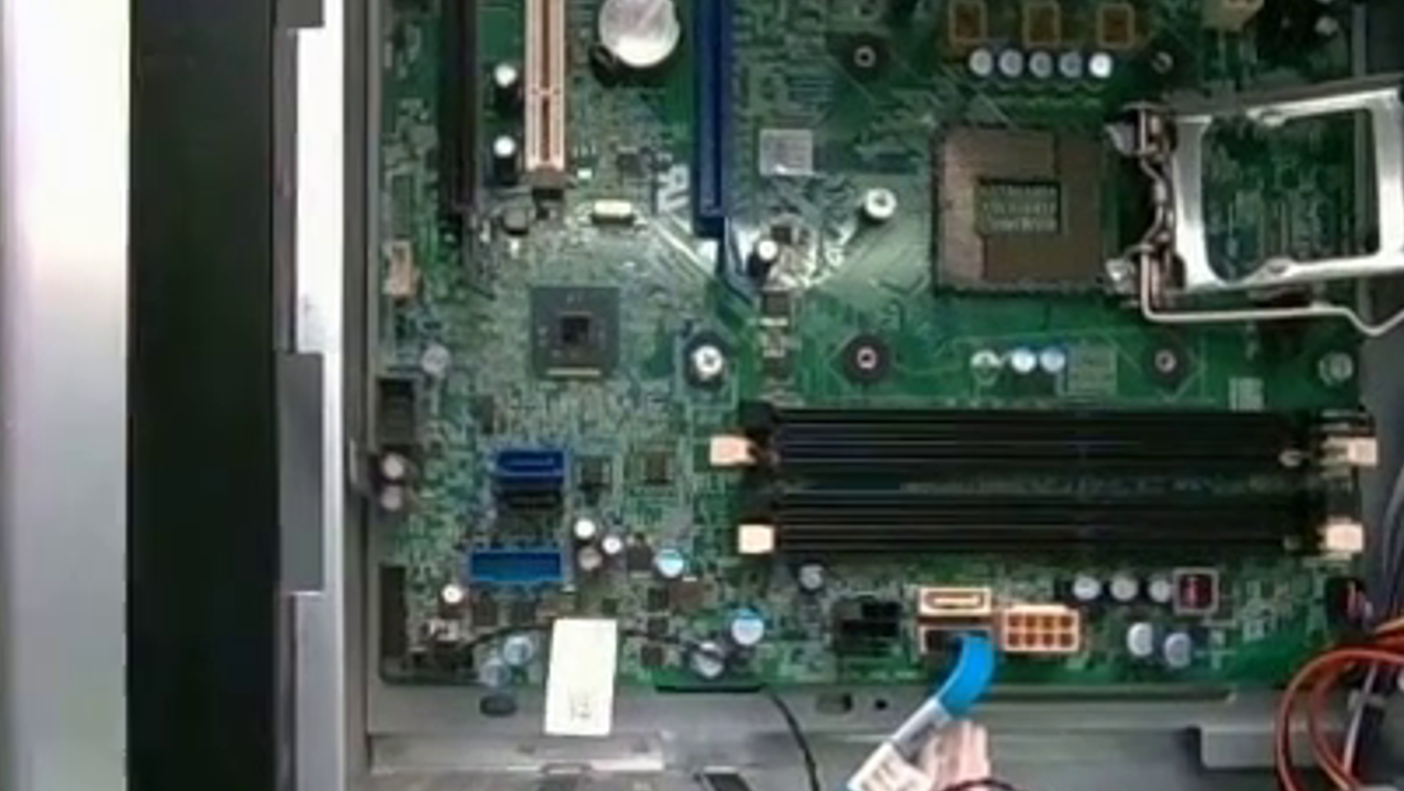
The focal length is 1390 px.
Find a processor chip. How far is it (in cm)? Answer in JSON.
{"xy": [1013, 194], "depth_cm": 34.1}
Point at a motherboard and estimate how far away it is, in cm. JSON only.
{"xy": [772, 369], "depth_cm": 33.8}
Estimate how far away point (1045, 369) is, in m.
0.340
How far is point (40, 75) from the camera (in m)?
0.350
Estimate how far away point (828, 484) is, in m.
0.335
